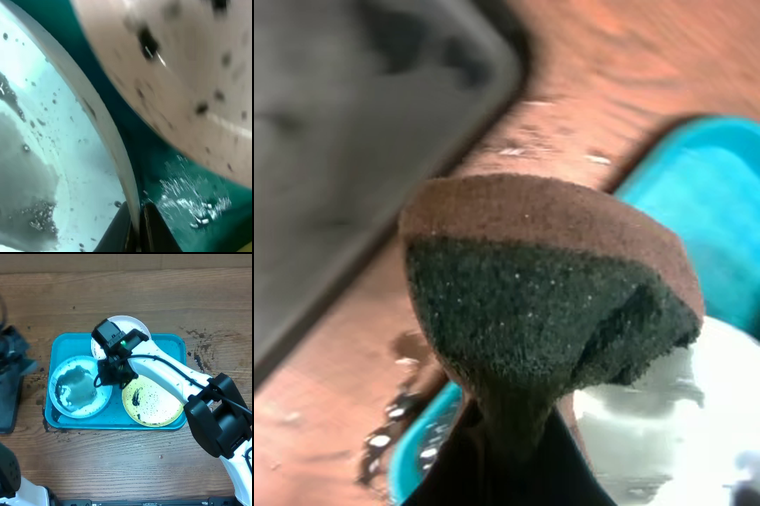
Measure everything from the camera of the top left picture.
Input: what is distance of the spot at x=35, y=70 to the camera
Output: 10.0 centimeters.
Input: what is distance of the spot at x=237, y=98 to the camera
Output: 10.1 centimeters.
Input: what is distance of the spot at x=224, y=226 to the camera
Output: 12.2 centimeters.
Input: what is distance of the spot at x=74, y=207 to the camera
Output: 11.6 centimeters.
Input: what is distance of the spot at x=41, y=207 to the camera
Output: 12.4 centimeters.
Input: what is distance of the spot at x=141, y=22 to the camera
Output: 10.2 centimeters.
